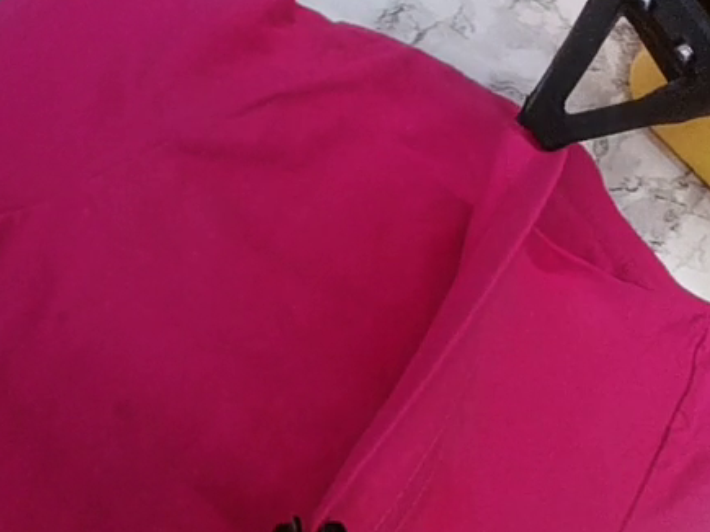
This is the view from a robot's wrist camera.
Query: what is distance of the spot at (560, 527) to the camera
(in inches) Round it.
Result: 7 inches
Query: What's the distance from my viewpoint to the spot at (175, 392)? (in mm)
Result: 179 millimetres
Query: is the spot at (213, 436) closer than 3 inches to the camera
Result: No
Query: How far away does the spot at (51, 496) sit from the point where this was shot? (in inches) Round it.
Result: 6 inches
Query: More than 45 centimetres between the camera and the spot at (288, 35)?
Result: No
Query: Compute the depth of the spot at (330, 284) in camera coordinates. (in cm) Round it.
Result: 21 centimetres
